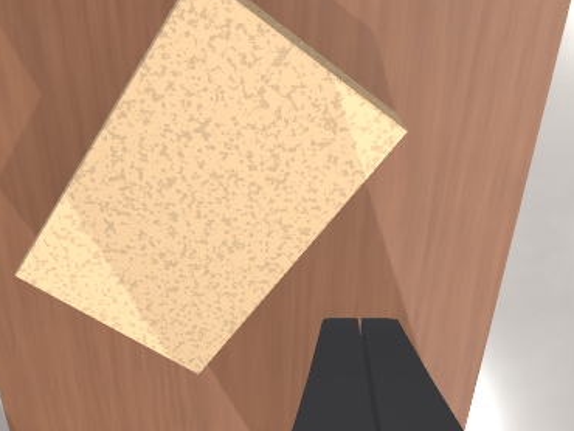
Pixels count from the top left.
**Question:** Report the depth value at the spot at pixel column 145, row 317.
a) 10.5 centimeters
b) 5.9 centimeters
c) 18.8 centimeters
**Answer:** c)

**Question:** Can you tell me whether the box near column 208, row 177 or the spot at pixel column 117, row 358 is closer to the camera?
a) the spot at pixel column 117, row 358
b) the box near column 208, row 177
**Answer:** b)

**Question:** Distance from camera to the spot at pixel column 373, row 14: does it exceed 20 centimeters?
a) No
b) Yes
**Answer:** a)

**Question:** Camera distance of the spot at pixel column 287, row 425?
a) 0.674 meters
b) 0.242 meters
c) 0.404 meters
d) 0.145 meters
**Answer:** b)

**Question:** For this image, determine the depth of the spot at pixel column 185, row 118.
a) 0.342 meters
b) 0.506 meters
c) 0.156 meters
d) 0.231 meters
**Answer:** c)

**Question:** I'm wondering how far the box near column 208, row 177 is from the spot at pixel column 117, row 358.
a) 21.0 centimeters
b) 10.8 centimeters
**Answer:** b)

